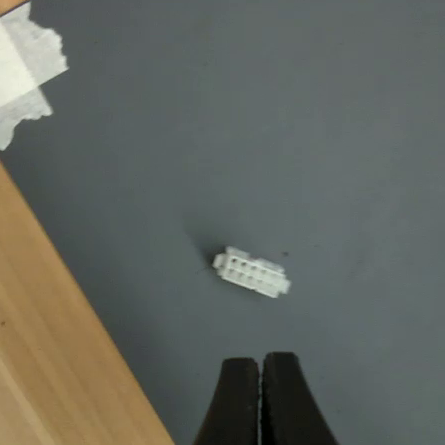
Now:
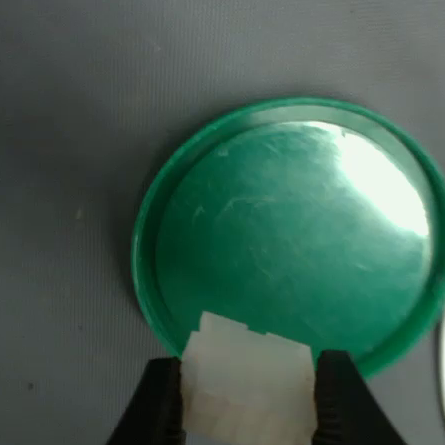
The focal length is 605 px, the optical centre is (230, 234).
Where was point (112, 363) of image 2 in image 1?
out of view
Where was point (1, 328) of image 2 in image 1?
[443, 412]
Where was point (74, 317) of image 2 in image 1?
out of view
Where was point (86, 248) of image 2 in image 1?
out of view
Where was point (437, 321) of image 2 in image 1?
out of view
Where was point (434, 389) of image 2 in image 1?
out of view
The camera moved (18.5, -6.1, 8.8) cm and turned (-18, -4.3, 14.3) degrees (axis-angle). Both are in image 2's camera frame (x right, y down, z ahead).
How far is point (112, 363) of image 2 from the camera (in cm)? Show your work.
Match in image 1: out of view, so can't triangulate
Depth ≈ 18.3 cm
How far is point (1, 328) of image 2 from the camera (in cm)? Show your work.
Match in image 1: (443, 412)
Lens distortion: small
With the camera's turn undone = (443, 412) rotated by (18, 4.3, -14.3) degrees = (503, 158)
Shift in x = 503 − 1 = 502 px
Pixels from centre = 503 − 230 = 273 px
Depth = (focal length × move right − pixels from centre × move ahead) ÷ shift = (605 × 18.5 − 273 × 8.8) ÷ 502 = (11192.5 − 2402.4) ÷ 502 = 8790.1 ÷ 502 = 17.5 cm
